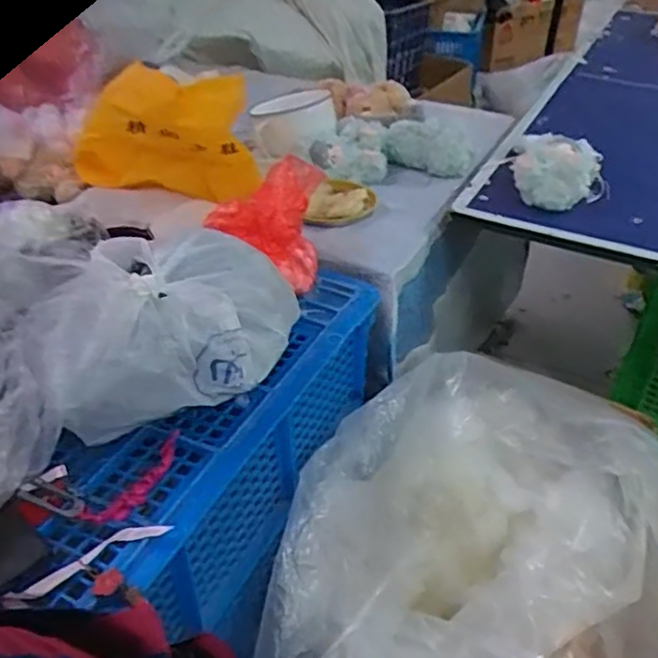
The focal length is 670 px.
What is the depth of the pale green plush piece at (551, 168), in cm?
95.6
